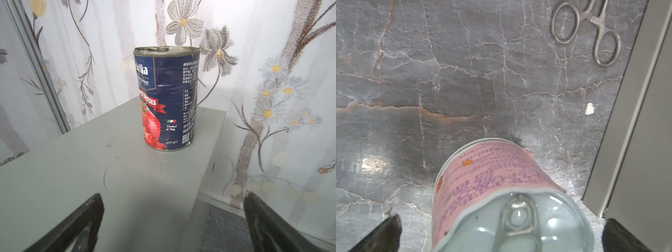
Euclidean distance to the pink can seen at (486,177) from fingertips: 1 inch.
